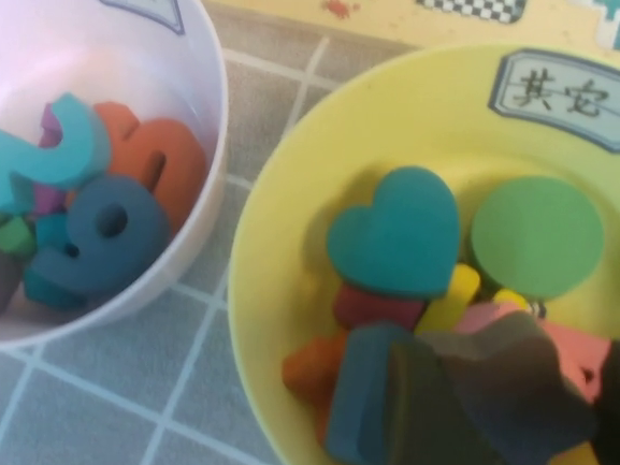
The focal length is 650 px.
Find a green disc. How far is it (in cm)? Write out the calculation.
Position in the image: (536, 235)
Edges: (492, 191), (582, 281)
Size in the image = sqrt((582 - 492)**2 + (281 - 191)**2) = 127 px
Physical size ~ 3.3 cm
Depth = focal length * physical size / size in the image = 650 * 3.3 / 127 = 16.9 cm
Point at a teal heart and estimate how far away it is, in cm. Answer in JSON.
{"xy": [401, 231], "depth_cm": 17.1}
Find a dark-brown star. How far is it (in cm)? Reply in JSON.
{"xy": [507, 392], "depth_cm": 12.0}
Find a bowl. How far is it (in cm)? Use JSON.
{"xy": [276, 248], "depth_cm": 17.3}
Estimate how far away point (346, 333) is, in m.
0.19
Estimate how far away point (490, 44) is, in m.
0.16
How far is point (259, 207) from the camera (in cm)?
16.1
